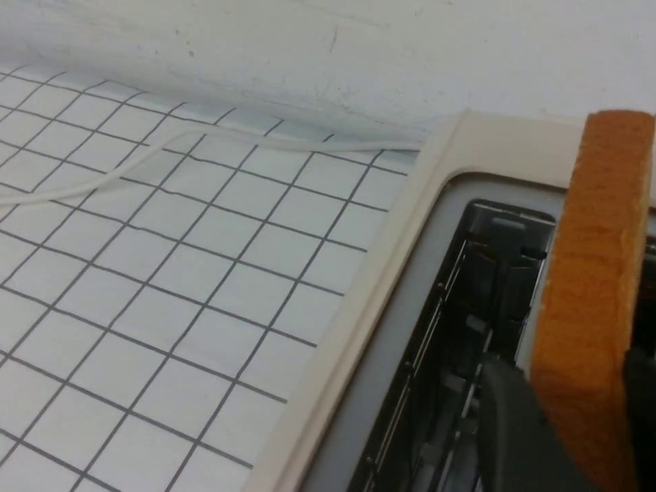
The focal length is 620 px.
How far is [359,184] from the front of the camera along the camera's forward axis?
46.5cm

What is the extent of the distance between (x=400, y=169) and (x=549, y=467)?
39.8cm

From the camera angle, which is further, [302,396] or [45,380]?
[45,380]

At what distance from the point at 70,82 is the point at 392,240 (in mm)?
518

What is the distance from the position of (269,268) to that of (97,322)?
0.119 metres

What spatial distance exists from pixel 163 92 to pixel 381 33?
24.5 cm

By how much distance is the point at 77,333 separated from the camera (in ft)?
1.338

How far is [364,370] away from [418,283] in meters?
0.035

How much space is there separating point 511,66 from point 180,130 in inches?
10.73

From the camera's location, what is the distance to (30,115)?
0.586 m

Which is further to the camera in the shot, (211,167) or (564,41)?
(211,167)

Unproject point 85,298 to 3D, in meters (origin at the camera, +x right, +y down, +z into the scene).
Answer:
(-0.167, 0.036, 0.427)

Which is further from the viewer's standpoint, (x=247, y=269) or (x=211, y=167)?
(x=211, y=167)

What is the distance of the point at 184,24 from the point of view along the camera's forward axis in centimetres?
49.8

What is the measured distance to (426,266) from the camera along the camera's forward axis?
19.9 cm

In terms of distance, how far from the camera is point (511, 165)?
217mm

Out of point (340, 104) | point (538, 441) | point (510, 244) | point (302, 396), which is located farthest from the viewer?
point (340, 104)

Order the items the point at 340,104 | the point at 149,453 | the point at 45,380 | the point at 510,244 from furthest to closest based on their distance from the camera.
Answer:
the point at 340,104, the point at 45,380, the point at 149,453, the point at 510,244

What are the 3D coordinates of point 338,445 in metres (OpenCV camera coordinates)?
(0.003, 0.053, 0.162)

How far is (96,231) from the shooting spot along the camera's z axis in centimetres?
46.9

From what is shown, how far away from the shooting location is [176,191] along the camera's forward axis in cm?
48.8

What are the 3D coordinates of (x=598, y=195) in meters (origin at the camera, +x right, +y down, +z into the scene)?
(0.059, -0.011, 0.135)

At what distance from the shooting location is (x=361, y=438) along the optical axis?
0.162 metres
